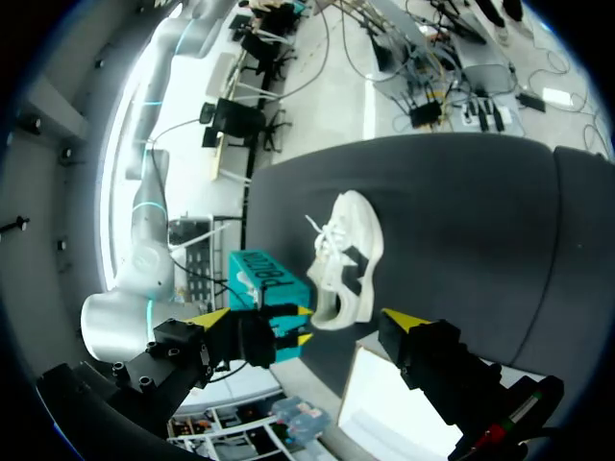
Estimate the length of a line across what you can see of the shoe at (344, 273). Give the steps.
True size ≈ 27.5 cm
Edge pixels: (343, 193), (346, 327)
Size in the image = √((346 − 343)² + (327 − 193)²) = 134 px
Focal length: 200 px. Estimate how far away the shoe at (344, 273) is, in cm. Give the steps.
Distance from the camera = focal length × true size / size in the image = 200 × 27.5 / 134 = 41.0 cm
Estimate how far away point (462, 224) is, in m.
0.25
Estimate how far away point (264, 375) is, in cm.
269.2
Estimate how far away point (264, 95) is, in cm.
254.8
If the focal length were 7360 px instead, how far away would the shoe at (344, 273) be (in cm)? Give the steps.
Distance from the camera = focal length × true size / size in the image = 7360 × 27.5 / 134 = 1510.4 cm
